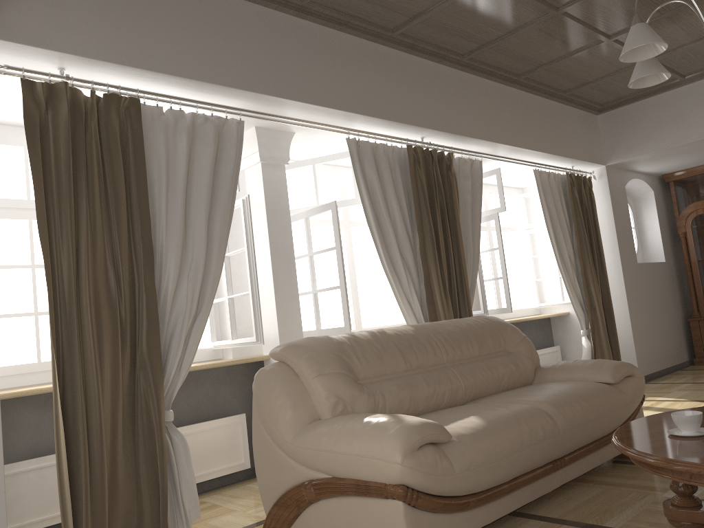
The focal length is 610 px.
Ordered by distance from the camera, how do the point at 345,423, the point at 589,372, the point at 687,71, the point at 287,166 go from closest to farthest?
the point at 345,423 < the point at 589,372 < the point at 287,166 < the point at 687,71

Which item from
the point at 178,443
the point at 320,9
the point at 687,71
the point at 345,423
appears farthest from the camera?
the point at 687,71

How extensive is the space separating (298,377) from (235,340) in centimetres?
111

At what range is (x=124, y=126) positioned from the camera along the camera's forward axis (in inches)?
119

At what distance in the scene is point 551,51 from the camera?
485cm

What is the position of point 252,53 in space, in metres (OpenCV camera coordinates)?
(-0.57, -1.20, 3.49)

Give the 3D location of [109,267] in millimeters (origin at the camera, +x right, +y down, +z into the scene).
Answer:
(-1140, 18, 2868)

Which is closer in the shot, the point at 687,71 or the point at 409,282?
the point at 409,282

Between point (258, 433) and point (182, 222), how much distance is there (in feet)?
3.82

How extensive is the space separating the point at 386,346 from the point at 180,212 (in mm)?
1283

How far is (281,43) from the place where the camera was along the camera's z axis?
3652 mm

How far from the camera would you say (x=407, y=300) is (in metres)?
4.31

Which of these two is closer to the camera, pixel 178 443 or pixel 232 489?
pixel 178 443

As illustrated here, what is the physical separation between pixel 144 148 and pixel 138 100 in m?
0.24

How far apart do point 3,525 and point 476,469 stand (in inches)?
71.7

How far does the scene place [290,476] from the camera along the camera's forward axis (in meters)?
2.61

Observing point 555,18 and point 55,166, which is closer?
point 55,166

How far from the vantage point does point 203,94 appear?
3403mm

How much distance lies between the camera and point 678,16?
449cm

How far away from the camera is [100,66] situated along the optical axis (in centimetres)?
293

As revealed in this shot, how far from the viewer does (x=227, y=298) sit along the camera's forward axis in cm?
390

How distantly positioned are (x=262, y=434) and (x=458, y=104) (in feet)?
10.3

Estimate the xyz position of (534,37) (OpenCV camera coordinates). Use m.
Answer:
(1.36, -1.69, 4.56)
